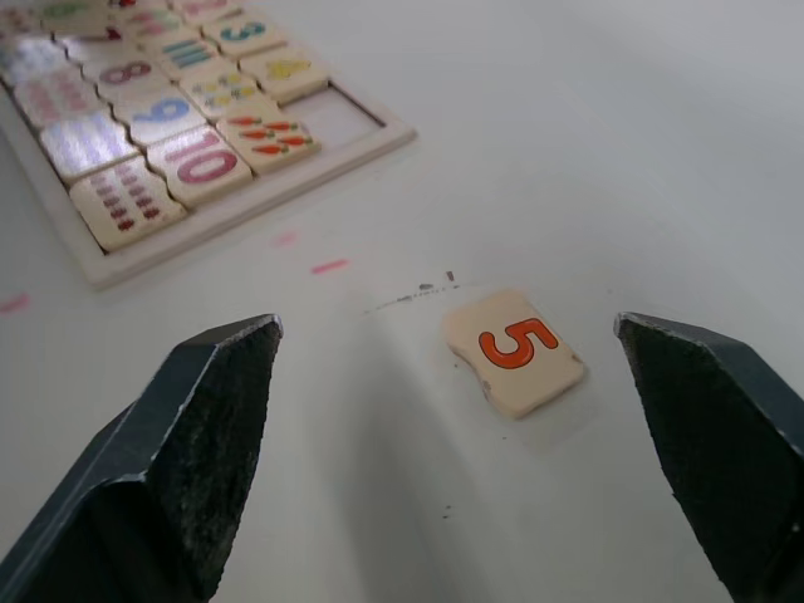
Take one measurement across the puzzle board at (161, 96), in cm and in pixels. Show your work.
Real size ≈ 12.5 cm
Edges: (22, 164), (288, 35)
Size in pixels = √((288 - 22)² + (164 - 35)²) = 296 px
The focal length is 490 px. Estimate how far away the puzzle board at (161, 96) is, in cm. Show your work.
Distance from the camera = focal length × real size / size in pixels = 490 × 12.5 / 296 = 20.7 cm
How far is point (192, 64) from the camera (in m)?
0.215
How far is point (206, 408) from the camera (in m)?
0.068
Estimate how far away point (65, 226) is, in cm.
15.9
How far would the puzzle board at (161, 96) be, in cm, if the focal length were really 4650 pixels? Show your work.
Distance from the camera = focal length × real size / size in pixels = 4650 × 12.5 / 296 = 196.4 cm
